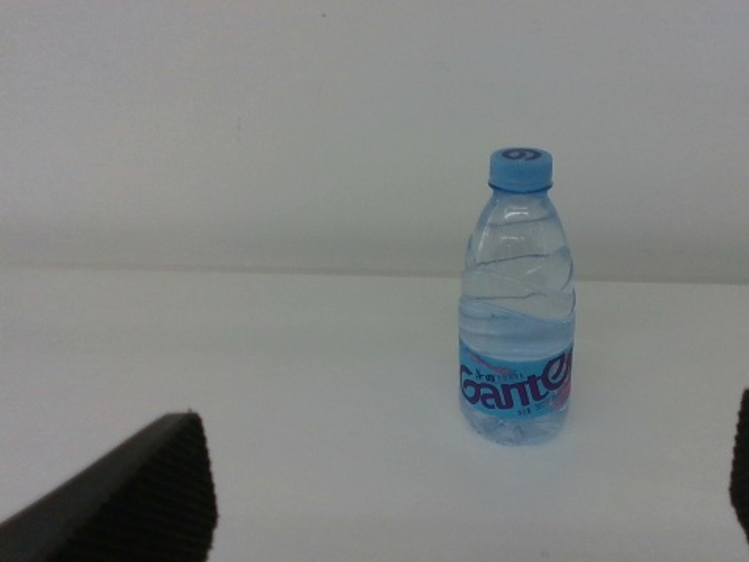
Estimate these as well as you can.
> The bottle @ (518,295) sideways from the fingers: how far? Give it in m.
0.029 m to the right, more or less.
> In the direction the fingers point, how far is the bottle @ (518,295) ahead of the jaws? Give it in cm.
Looks like 22.5 cm.
